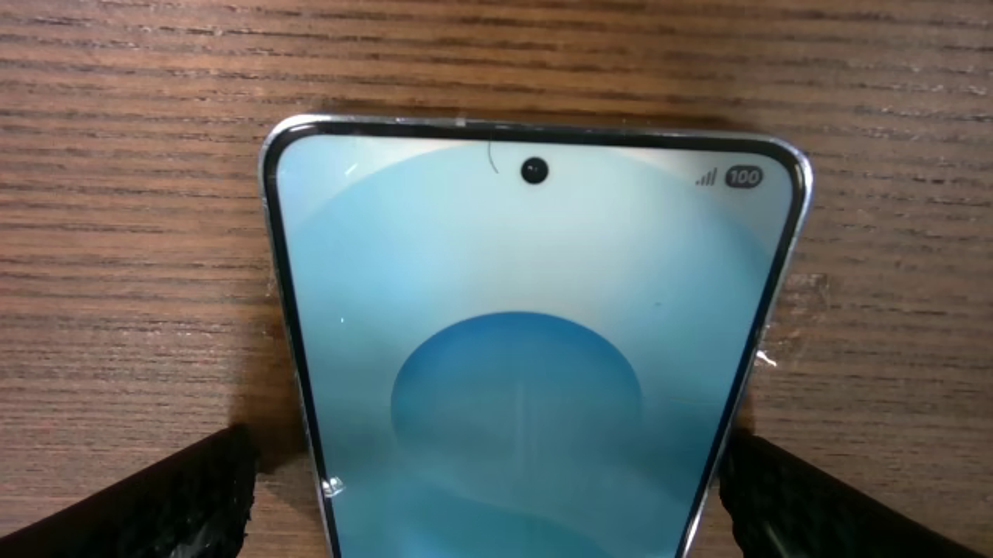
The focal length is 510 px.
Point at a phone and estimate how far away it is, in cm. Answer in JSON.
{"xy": [529, 268], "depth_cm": 7.0}
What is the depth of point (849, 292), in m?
0.080
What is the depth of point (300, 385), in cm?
8.0
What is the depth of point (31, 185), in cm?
7.2
